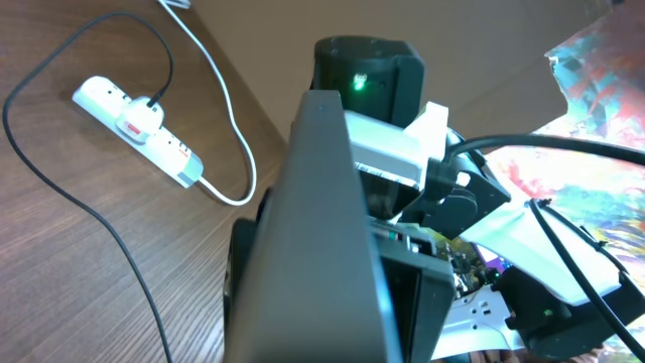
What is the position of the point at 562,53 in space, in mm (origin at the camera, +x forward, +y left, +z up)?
(1844, -1369, 732)

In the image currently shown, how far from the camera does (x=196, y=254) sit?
1.625ft

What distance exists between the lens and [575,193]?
6.671ft

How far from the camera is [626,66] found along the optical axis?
1.798m

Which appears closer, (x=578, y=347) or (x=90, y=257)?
(x=578, y=347)

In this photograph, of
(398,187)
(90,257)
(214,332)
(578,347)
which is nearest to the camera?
(398,187)

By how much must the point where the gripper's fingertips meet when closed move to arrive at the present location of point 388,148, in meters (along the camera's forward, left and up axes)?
(0.025, -0.025, 0.046)

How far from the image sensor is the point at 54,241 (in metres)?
0.349

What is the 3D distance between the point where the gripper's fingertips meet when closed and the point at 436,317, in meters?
0.077

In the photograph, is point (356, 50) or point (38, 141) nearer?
point (356, 50)

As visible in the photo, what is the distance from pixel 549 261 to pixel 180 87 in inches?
26.23

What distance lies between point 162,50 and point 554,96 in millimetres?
857

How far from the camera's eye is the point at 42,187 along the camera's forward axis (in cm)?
36.4

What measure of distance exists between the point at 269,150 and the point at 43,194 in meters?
0.521

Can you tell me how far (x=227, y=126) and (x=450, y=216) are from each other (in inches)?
23.71

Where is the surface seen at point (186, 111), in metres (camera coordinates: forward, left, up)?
(0.639, 0.267, 0.139)

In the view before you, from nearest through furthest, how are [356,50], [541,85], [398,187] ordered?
[398,187], [356,50], [541,85]

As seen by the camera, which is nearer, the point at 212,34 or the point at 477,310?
the point at 477,310

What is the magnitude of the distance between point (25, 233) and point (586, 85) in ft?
8.065

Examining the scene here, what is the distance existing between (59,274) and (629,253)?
2.817m

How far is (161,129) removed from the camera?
1.724ft

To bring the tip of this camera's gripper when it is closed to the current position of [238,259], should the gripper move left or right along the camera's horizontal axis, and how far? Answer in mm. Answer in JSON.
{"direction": "left", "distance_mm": 36}

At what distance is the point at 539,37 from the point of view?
70.2 cm

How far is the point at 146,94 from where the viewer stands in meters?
0.567

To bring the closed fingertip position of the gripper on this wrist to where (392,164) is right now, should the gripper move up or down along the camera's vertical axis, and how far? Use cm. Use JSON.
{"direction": "up", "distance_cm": 4.0}

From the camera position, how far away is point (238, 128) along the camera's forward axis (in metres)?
0.767

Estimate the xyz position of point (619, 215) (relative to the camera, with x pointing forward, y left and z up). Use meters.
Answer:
(2.002, -1.836, -0.204)
